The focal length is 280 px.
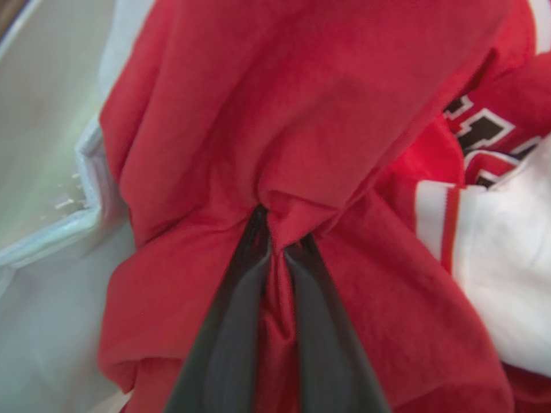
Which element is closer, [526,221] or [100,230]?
[526,221]

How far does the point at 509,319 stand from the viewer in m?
0.083

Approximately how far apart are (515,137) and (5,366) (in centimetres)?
18.0

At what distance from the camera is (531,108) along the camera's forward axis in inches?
3.34

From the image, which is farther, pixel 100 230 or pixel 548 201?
pixel 100 230

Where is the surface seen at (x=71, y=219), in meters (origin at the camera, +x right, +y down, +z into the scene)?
(-0.068, 0.004, 0.091)

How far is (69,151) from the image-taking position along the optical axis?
0.085 meters

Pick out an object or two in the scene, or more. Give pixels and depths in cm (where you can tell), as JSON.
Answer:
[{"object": "plain red garment", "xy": [303, 115]}, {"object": "white liner", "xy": [15, 320], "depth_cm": 8.7}]

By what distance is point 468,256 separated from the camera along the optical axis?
0.085 m

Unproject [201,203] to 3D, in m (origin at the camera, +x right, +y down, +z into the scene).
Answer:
(-0.026, -0.001, 0.099)

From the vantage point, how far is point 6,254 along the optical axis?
8.0 cm

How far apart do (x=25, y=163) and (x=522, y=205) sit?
14.4cm

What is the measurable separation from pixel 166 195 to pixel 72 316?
65 millimetres

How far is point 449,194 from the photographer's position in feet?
0.274

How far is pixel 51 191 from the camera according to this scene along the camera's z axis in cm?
8.4

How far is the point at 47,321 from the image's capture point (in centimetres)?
9.6
